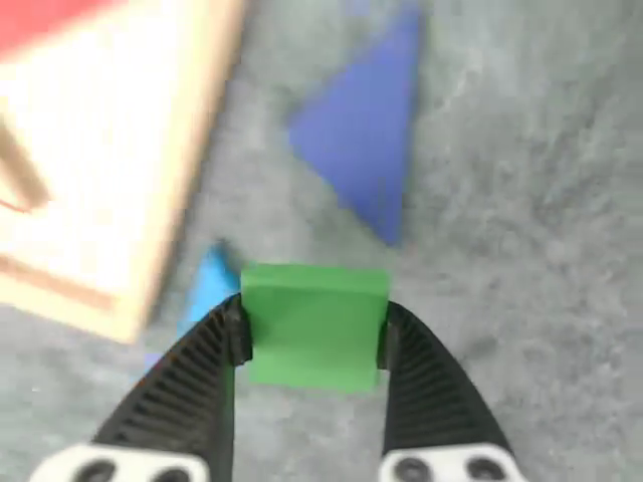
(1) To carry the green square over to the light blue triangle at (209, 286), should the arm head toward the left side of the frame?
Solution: yes
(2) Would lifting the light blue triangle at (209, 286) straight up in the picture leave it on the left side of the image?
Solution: yes
